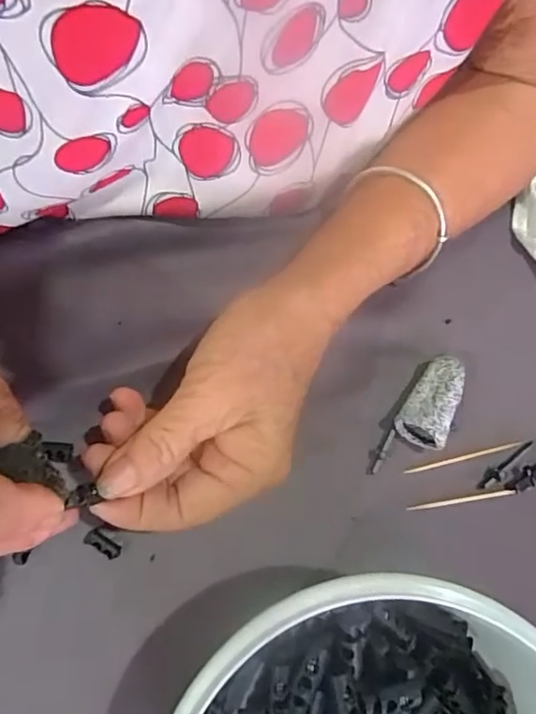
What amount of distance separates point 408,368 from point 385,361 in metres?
0.012

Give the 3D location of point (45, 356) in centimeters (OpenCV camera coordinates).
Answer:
(-11.5, 0.0, 29.2)

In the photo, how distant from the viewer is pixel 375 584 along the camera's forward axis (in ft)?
0.661

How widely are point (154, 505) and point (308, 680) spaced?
88 millimetres

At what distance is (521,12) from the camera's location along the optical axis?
239 mm

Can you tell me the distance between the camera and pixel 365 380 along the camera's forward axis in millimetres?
294

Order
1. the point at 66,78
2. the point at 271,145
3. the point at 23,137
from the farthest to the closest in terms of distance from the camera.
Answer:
the point at 271,145 → the point at 23,137 → the point at 66,78

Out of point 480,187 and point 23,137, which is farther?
point 480,187

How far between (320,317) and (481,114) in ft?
0.436

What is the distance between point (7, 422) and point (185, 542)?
0.353 ft

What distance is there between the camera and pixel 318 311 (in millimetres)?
239

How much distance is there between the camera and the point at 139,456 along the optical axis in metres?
0.223

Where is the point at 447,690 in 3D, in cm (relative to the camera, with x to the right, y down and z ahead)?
(7.5, 14.0, 23.9)

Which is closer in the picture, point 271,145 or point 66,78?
point 66,78

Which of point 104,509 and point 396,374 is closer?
point 104,509

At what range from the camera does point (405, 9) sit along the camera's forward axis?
0.694ft

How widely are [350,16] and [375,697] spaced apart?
247 millimetres

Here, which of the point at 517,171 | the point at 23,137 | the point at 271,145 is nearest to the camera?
the point at 23,137

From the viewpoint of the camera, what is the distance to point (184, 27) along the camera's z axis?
7.53 inches

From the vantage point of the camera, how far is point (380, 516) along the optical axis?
275 mm

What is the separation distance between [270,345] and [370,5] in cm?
13.0

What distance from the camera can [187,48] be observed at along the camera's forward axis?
200 mm

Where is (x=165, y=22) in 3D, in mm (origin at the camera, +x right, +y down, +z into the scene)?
(-34, -111, 188)
